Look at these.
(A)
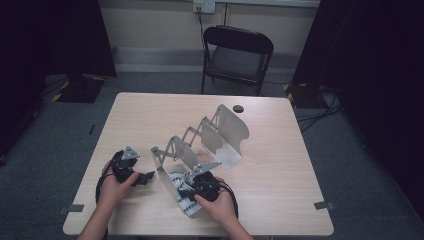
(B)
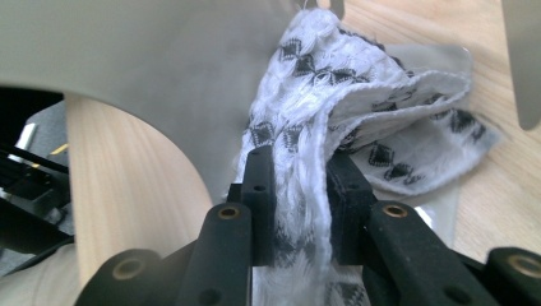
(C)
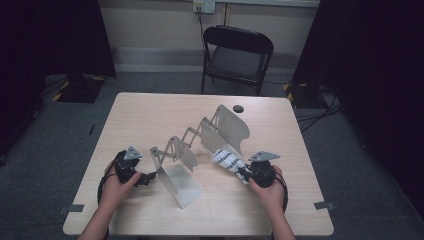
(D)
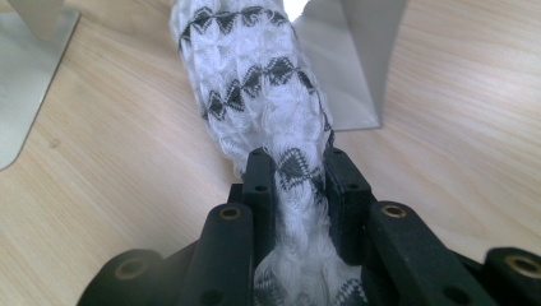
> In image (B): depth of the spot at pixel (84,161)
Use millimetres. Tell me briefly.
189 mm or so.
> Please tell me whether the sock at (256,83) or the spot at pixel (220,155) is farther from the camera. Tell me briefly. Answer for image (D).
The more distant is the spot at pixel (220,155).
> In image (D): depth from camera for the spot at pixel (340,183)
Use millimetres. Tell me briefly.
Depth: 79 mm.
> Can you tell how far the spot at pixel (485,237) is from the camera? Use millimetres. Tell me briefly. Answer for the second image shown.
Somewhere near 100 mm.
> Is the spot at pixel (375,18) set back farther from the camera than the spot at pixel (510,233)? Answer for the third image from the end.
Yes
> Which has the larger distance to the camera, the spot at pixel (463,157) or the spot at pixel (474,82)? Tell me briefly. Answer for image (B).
The spot at pixel (474,82) is the more distant one.
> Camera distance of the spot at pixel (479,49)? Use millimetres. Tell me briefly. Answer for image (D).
Around 183 mm.
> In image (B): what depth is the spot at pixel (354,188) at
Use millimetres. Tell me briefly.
That's 78 mm.
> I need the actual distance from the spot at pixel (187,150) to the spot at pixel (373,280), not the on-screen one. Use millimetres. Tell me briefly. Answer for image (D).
I'd say 111 mm.
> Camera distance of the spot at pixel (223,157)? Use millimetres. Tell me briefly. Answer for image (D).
About 148 mm.
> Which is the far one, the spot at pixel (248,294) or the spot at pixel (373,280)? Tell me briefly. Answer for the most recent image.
Farther: the spot at pixel (373,280)
